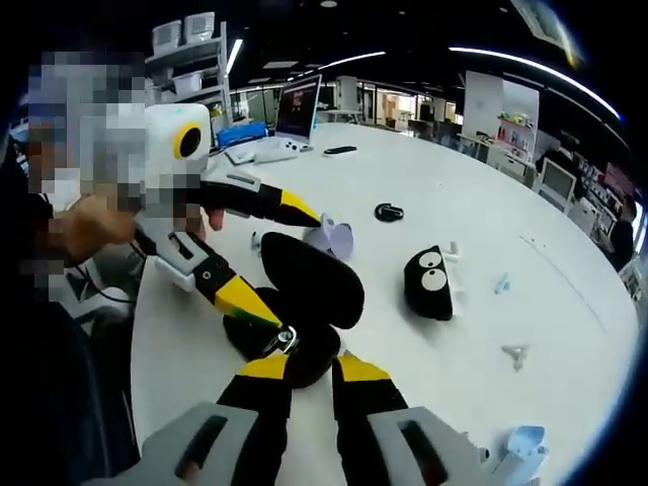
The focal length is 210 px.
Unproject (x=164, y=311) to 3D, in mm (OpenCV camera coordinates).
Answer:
(-156, 56, 175)

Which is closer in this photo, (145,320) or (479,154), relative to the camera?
(145,320)

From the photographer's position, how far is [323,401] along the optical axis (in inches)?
4.66

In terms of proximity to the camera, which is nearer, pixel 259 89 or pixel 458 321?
pixel 458 321

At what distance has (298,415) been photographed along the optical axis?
0.111 metres

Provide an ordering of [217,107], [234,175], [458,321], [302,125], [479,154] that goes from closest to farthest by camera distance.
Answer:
[458,321] → [234,175] → [302,125] → [217,107] → [479,154]

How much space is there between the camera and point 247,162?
558 mm

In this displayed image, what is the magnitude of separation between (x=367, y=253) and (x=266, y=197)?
0.121m

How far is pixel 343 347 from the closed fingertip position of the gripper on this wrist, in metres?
0.027

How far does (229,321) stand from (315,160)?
483 millimetres

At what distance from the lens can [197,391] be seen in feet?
0.389

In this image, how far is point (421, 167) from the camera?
0.494 meters

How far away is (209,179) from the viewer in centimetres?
16.3

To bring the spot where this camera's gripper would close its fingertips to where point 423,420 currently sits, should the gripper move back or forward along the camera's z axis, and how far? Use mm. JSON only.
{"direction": "back", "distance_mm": 82}

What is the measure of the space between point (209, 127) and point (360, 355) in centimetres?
20.9

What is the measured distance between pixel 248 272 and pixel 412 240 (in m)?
0.196

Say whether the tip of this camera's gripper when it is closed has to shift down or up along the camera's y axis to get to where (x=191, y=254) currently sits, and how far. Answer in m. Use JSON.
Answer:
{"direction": "up", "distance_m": 0.057}

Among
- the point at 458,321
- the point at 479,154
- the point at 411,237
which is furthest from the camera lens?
the point at 479,154

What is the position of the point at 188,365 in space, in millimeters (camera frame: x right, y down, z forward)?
(-103, 88, 135)

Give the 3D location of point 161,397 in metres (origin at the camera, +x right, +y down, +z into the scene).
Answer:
(-0.123, 0.112, 0.108)

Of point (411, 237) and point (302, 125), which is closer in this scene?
point (411, 237)

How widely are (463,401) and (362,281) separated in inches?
5.61

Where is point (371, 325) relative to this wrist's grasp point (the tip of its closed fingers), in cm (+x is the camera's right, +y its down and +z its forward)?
(3.3, 0.0, 3.5)

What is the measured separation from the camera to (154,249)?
0.114 m

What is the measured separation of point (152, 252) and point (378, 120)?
6.567m

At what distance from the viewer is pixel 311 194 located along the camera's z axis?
351 mm

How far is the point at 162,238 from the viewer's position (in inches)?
4.65
